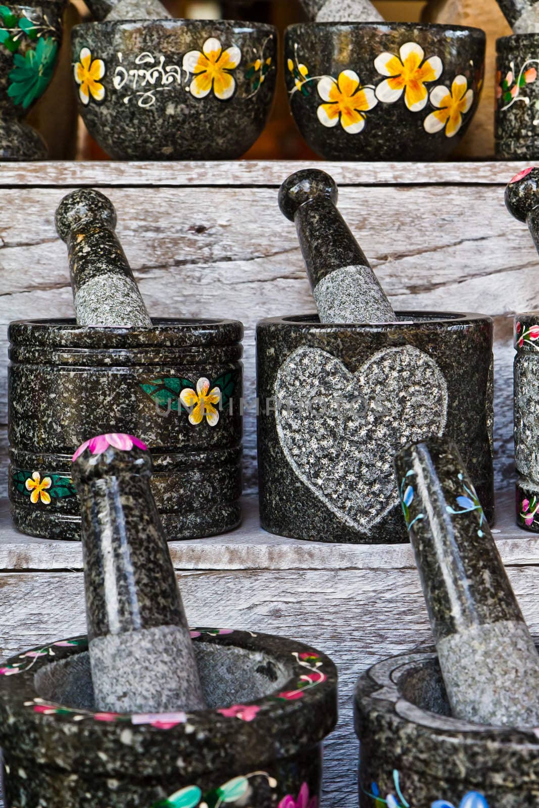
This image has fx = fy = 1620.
(1) For a two-finger grasp, how wide is the heart-shaped carving located at (356, 424)?
Solution: About 10.1 cm.
(2) For my lab report, what is the width of the mortar and pestle set located at (359, 390)?
Solution: About 13.7 cm.
(3) How wide does the hand have to open to take the granite pestle located at (131, 584)?
Solution: About 4.5 cm.
(4) What is the depth value of the heart-shaped carving located at (356, 424)?
Solution: About 93.1 cm.
(5) Which is closer to where the photo was taken from, the granite pestle located at (131, 584) or the mortar and pestle set located at (359, 390)?
Solution: The granite pestle.
